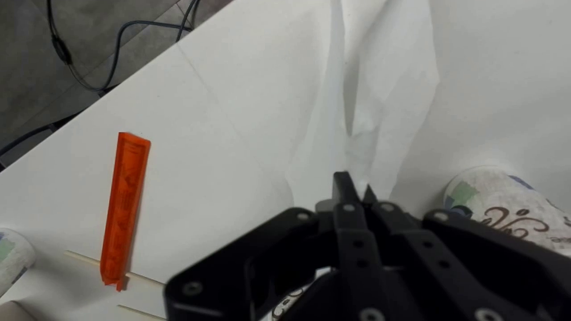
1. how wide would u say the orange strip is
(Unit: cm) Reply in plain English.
It measures about 3.1 centimetres.
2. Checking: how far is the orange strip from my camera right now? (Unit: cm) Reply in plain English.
About 33.9 centimetres.
